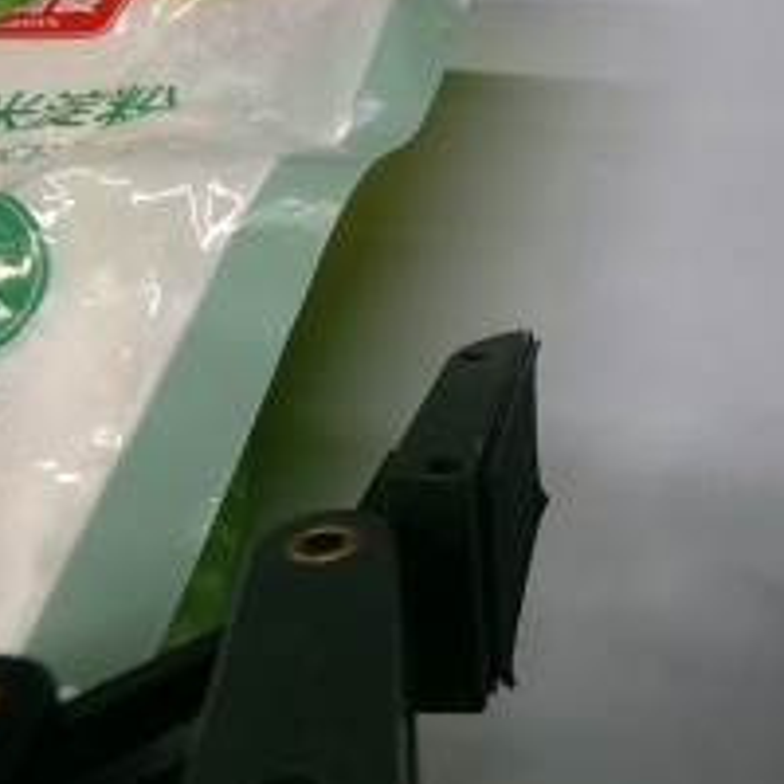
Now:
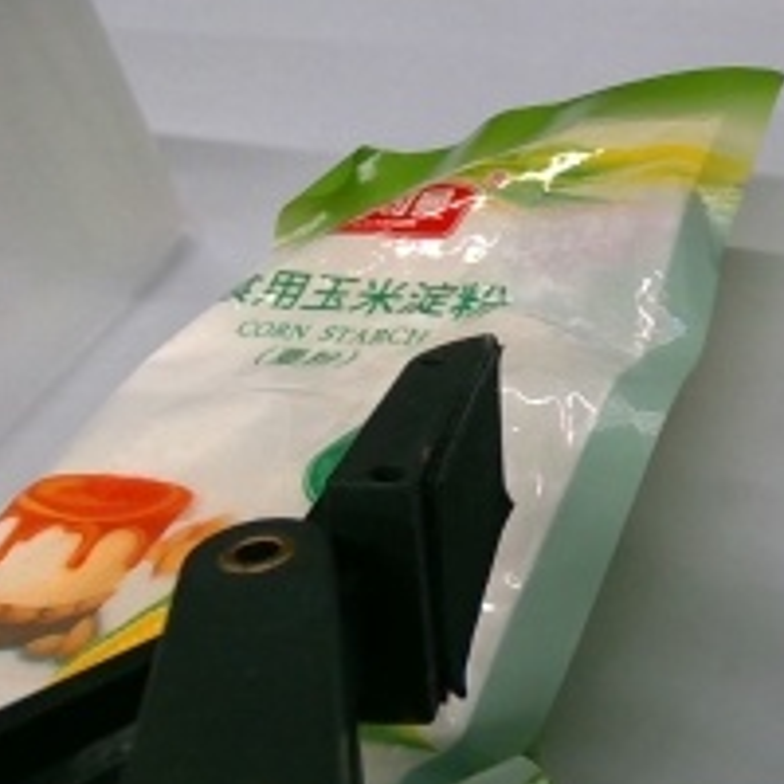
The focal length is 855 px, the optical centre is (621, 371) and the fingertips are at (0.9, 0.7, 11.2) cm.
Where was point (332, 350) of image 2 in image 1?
out of view
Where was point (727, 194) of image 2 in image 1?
out of view
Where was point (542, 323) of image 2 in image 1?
[216, 121]
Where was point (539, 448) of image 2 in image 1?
[160, 252]
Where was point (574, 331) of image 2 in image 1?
[256, 126]
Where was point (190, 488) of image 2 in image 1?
out of view
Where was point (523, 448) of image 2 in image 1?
[138, 254]
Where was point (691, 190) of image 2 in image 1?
out of view
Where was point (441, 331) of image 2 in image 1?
[76, 143]
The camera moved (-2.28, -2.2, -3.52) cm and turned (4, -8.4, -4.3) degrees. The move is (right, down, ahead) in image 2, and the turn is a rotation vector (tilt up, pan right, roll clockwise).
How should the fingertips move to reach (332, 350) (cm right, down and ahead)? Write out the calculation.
Match in image 1: out of view, so can't triangulate
Depth ≈ 17.8 cm
Right of the camera = (x - centre x) × depth / focal length = (332 - 621) × 17.8 / 855 = -6.0 cm
Down from the camera = (y - centre y) × depth / focal length = (350 - 371) × 17.8 / 855 = -0.4 cm
From the fingertips = (right, down, depth) - fingertips = (-6.0, -0.4, 17.8) - (0.9, 0.7, 11.2) = (-6.9, -1.1, 6.6) cm
Between the fingers? no
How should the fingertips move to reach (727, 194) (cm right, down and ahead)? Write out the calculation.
Match in image 1: out of view, so can't triangulate
Depth ≈ 18.4 cm
Right of the camera = (x - centre x) × depth / focal length = (727 - 621) × 18.4 / 855 = 2.3 cm
Down from the camera = (y - centre y) × depth / focal length = (194 - 371) × 18.4 / 855 = -3.8 cm
From the fingertips = (right, down, depth) - fingertips = (2.3, -3.8, 18.4) - (0.9, 0.7, 11.2) = (1.4, -4.5, 7.2) cm
Between the fingers? no
